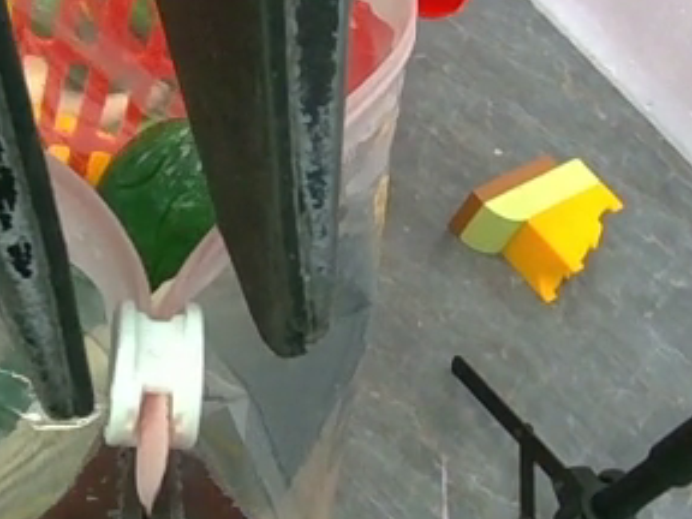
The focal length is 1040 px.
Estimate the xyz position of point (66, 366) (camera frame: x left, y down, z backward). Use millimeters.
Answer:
(27, 10, -97)

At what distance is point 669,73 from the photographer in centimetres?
73.3

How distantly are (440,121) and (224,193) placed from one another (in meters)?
0.552

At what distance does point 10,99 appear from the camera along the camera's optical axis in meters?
0.083

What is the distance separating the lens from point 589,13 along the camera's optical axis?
2.489 feet

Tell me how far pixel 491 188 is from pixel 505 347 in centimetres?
8.8

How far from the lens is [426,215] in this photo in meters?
0.605

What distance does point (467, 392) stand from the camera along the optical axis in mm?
541

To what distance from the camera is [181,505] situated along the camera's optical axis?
10.1 centimetres

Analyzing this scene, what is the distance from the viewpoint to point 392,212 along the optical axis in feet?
1.962

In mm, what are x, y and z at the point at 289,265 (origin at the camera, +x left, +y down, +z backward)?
(6, 1, -105)

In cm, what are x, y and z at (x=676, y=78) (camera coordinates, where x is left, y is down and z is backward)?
(-21.0, -11.7, -73.3)

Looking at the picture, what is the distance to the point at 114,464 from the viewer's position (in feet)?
0.367

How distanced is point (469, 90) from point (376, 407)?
0.252 m

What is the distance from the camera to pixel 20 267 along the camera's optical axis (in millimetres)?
90
